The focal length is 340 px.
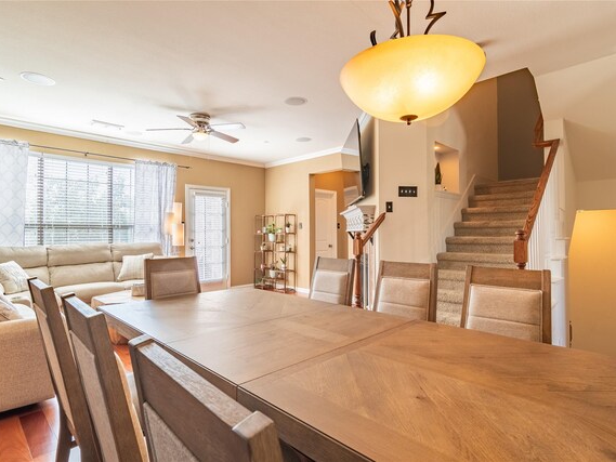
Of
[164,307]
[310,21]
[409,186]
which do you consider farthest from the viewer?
[409,186]

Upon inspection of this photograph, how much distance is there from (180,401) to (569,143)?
15.3 ft

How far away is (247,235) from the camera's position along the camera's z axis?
6912mm

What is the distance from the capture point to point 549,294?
4.86 ft

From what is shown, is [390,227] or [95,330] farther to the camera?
[390,227]

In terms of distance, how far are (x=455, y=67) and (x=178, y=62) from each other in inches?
95.6

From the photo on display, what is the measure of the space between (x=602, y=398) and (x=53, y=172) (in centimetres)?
595

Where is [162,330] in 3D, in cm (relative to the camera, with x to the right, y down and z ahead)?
(-64, 44, 148)

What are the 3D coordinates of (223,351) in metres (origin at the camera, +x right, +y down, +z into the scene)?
(-0.30, 0.43, 1.22)

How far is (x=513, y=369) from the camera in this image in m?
1.03

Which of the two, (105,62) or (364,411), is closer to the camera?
(364,411)

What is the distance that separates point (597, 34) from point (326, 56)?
6.37 ft

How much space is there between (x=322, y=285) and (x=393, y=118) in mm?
1250

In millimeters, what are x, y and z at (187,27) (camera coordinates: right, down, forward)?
(-843, -1428, 2367)

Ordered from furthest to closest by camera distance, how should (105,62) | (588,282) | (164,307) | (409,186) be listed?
(588,282), (409,186), (105,62), (164,307)

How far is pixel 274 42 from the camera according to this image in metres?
2.54

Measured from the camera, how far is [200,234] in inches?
246

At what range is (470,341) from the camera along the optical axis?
1297 mm

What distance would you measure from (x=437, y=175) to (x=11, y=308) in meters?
4.39

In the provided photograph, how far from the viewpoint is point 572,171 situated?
395 centimetres

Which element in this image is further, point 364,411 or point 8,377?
point 8,377

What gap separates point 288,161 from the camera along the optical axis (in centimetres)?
667

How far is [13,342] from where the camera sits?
7.04 feet
